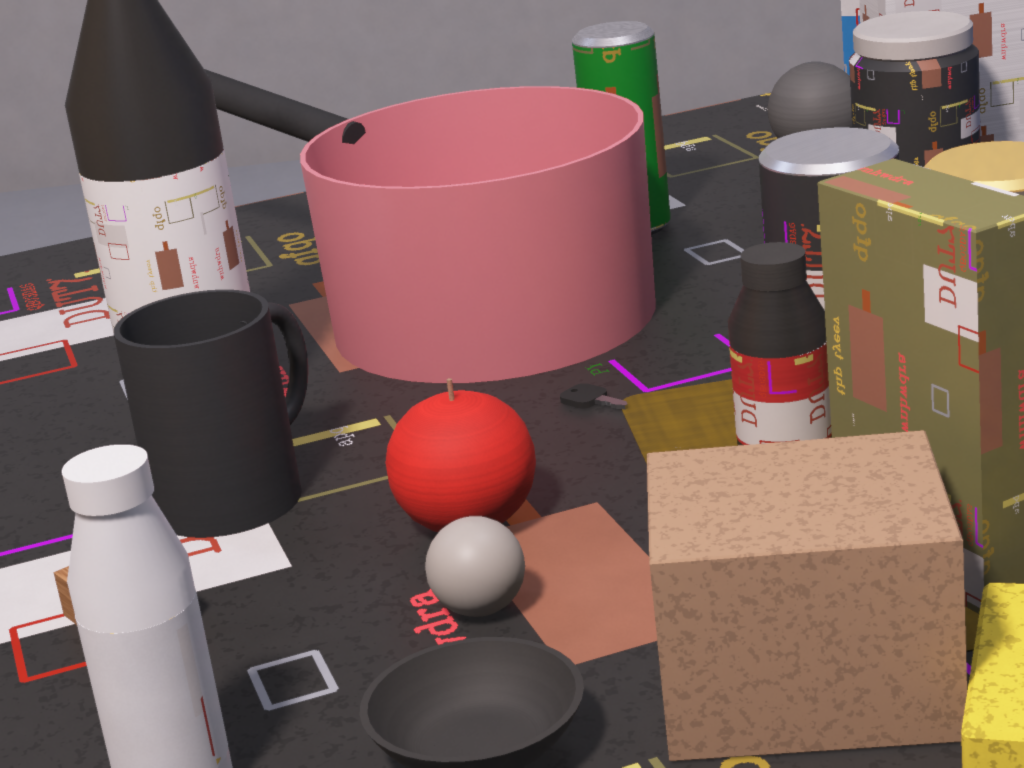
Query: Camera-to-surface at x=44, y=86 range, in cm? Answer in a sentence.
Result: That's 395.3 centimeters.
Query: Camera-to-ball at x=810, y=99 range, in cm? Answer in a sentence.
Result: That's 132.8 centimeters.
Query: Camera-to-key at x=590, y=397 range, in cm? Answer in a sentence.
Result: That's 101.1 centimeters.
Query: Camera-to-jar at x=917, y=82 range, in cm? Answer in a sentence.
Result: That's 119.7 centimeters.
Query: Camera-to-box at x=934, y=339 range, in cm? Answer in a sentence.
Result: That's 74.5 centimeters.
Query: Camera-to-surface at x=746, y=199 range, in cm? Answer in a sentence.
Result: That's 129.8 centimeters.
